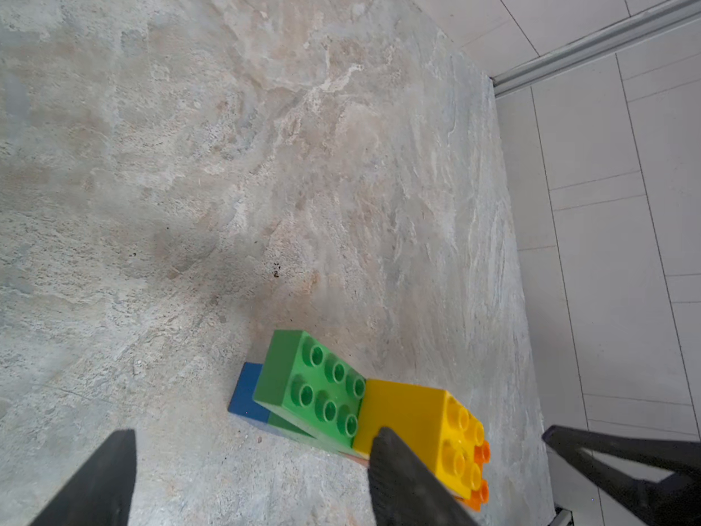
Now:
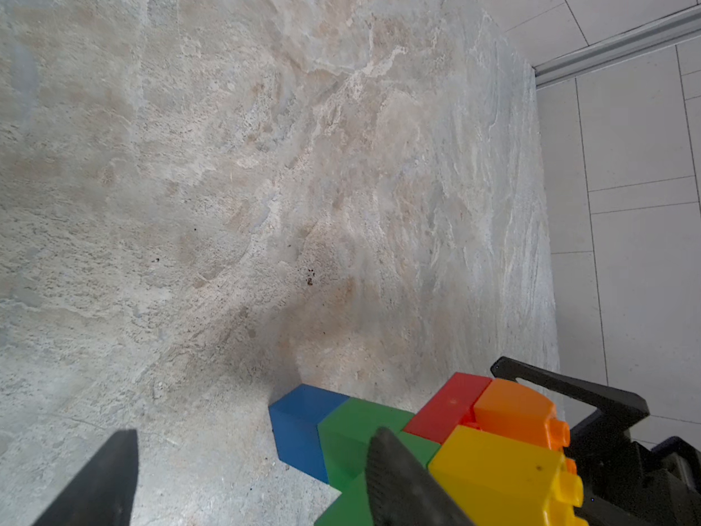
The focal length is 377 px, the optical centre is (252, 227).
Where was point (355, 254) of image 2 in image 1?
[319, 250]
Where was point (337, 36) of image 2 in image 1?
[295, 57]
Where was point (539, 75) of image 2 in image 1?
[497, 84]
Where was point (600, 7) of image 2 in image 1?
[544, 22]
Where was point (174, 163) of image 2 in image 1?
[147, 172]
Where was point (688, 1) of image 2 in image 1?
[621, 14]
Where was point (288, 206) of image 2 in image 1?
[253, 207]
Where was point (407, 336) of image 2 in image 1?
[373, 324]
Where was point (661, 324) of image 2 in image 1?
[621, 310]
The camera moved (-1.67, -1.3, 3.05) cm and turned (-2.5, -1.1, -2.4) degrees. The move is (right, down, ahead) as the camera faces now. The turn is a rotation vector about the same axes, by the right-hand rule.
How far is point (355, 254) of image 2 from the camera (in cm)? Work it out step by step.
In image 1: (319, 250)
Lens distortion: small
Corrected for the turn = (319, 250) rotated by (2.5, 1.1, 2.4) degrees = (326, 237)
Parallax in x = 326 - 355 = -29 px
Pixels from centre = 326 - 252 = 74 px
Depth = (focal length * move right - pixels from centre * move ahead) / parallax = (377 * (-1.67) - 74 * 3.05) / (-29) = (-629.59 - 225.7) / (-29) = -855.29 / (-29) = 29.5 cm
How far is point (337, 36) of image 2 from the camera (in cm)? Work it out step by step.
In image 1: (295, 57)
Lens distortion: small, but non-square pixels can throw off triangulation
Depth: about 30.4 cm
